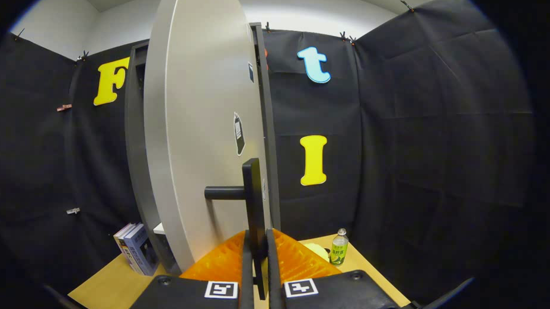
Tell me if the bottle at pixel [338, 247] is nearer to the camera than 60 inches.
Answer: Yep.
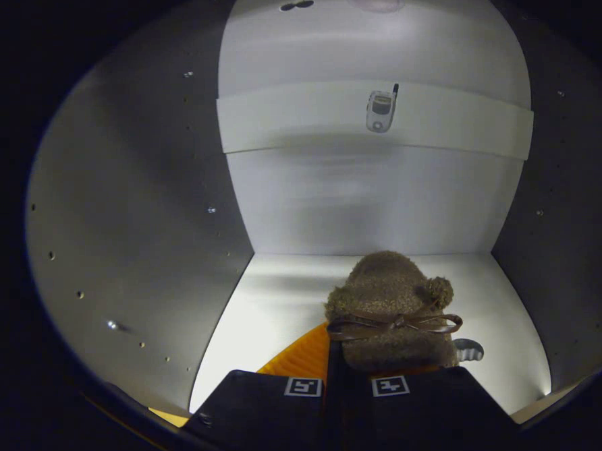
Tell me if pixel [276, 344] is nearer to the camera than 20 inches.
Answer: Yep.
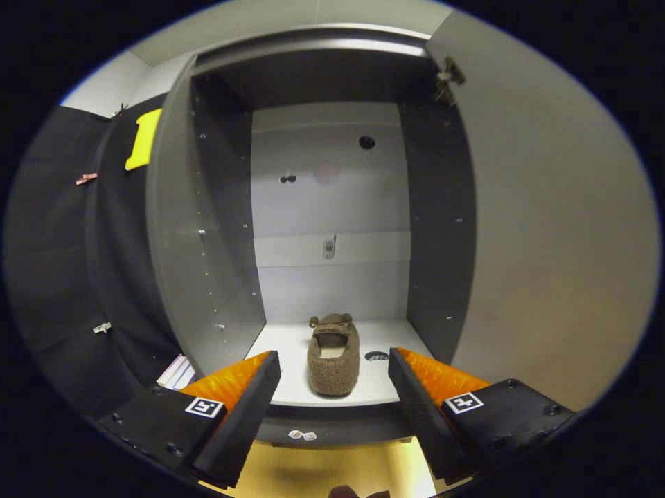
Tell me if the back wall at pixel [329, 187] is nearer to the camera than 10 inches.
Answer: Nope.
